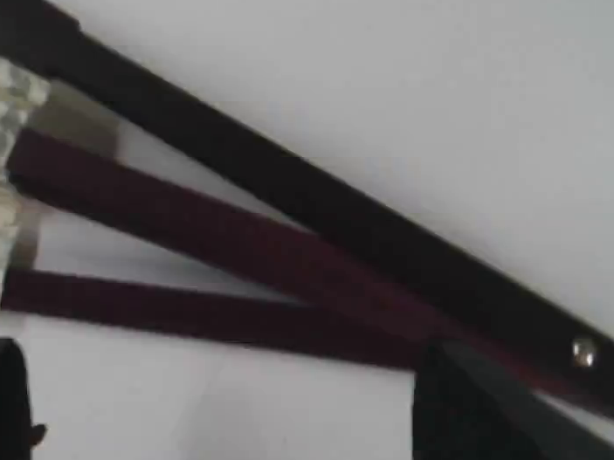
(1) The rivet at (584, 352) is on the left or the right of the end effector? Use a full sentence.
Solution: To bring the tool in line with the rivet at (584, 352), nudge it right.
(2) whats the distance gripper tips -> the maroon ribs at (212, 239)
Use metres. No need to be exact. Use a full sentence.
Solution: Measured from the fingertips, the maroon ribs at (212, 239) is 0.04 m away.
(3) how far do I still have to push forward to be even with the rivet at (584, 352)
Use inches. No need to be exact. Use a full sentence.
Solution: The gripper's remaining advance to be level with the rivet at (584, 352) is 1 in.
